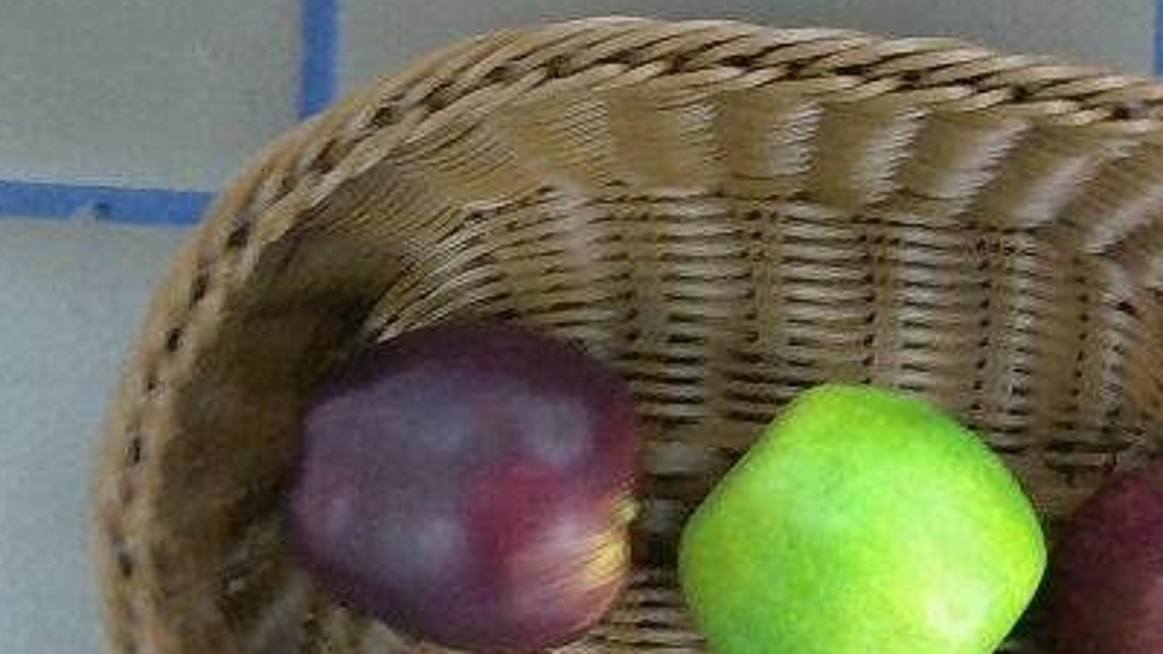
From the camera's point of view, which is nearer: the light-brown woven wicker basket or the dark purple-maroon apple at x=466, y=451? The dark purple-maroon apple
